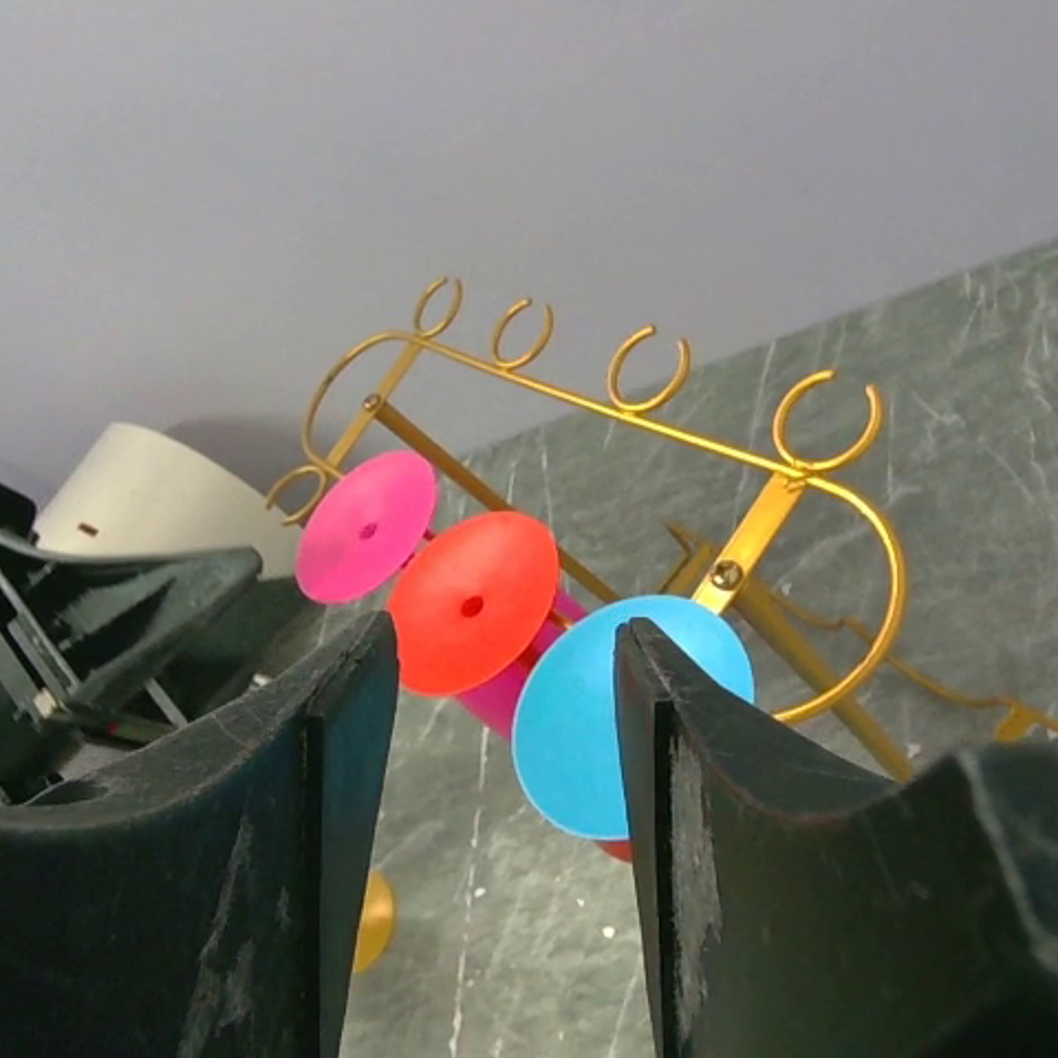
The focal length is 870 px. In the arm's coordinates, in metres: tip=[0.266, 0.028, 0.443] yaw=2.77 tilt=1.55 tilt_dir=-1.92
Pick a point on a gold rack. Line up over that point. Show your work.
Gold rack: pixel (715, 574)
Spot straight below the gripper: (984, 999)
Offset right in the image ≈ 0.000 m
Offset up in the image ≈ 0.071 m
Image right, in the arm's axes = (cos(yaw), sin(yaw)) = (cos(2.77), sin(2.77)) = (-0.932, 0.363)
Image up, in the arm's axes = (-sin(yaw), cos(yaw)) = (-0.363, -0.932)
Move = offset right × image right + offset up × image up = 0.000 × (-0.932, 0.363) + 0.071 × (-0.363, -0.932) = (-0.026, -0.066) m
Goal = tip + move = (0.266, 0.028) + (-0.026, -0.066) = (0.240, -0.038) m
Length of the move = √((-0.026)² + (-0.066)²) = 0.071 m
Already lined up (within 0.02 m)? 0.071 ≥ 0.02, so no
